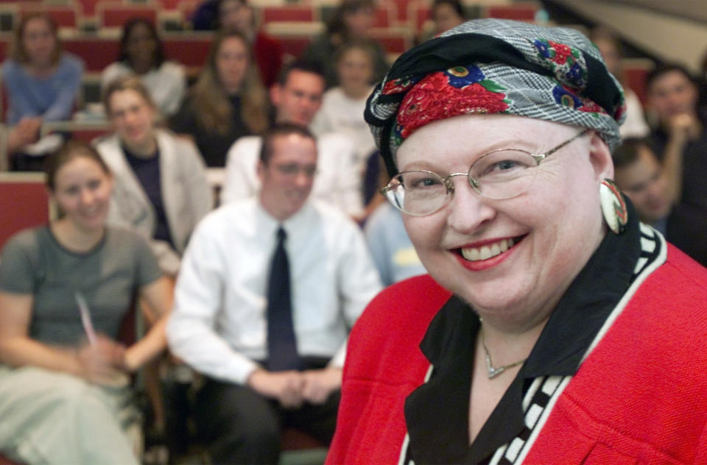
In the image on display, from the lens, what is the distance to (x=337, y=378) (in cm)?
223

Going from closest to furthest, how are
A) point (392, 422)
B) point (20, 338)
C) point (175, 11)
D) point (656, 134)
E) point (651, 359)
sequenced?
point (651, 359) → point (392, 422) → point (20, 338) → point (656, 134) → point (175, 11)

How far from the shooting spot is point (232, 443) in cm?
213

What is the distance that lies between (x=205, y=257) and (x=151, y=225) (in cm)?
81

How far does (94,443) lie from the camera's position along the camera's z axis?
1982 millimetres

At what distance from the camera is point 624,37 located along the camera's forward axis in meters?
7.32

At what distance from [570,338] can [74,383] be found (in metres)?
1.54

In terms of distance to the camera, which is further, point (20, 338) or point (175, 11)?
point (175, 11)

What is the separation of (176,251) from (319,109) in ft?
3.25

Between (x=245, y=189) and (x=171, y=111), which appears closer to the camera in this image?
(x=245, y=189)

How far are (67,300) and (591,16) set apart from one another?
6737mm

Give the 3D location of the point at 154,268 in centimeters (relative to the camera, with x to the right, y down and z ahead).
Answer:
(-59, 11, 241)

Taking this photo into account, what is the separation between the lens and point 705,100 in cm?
398

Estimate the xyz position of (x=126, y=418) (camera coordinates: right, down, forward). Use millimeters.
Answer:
(-605, 495, 2184)

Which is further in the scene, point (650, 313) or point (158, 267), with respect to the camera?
point (158, 267)

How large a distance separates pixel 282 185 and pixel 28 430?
97 centimetres

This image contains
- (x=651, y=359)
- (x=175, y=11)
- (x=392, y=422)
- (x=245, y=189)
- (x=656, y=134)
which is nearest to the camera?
(x=651, y=359)

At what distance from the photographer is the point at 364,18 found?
199 inches

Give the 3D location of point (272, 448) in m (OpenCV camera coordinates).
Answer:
(-0.21, 0.56, 2.12)

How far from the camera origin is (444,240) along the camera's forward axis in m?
0.90

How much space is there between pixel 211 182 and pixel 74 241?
117 cm

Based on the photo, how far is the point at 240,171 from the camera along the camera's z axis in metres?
3.16

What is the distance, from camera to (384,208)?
2.62 m
